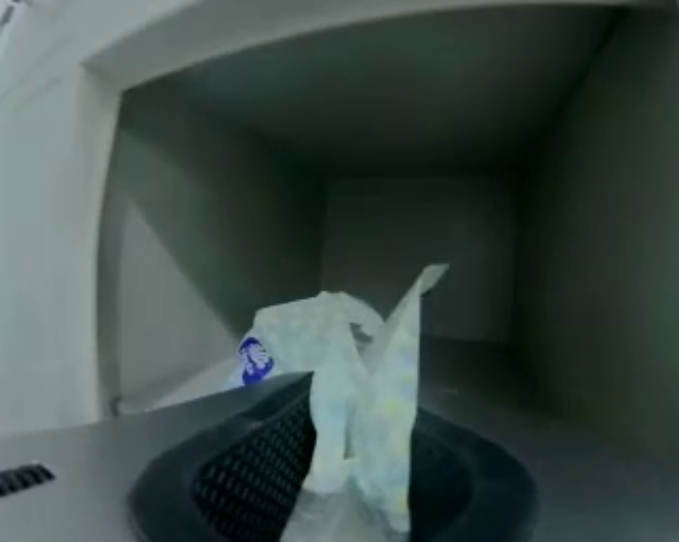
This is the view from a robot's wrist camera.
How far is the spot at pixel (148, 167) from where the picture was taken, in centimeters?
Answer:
20.8 cm
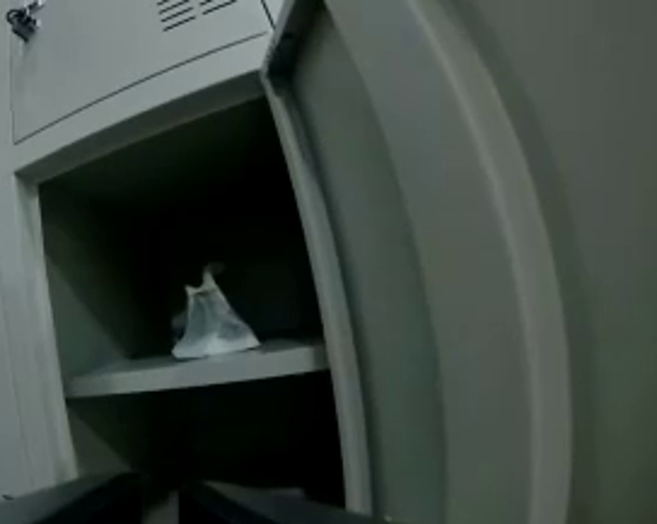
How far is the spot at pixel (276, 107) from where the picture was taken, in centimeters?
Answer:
25.9 cm
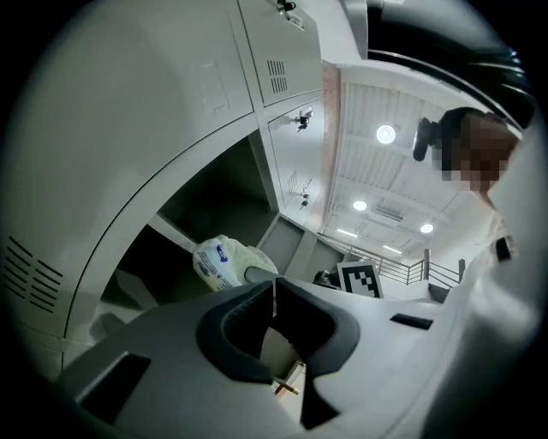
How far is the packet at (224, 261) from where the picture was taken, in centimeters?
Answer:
16.6 cm
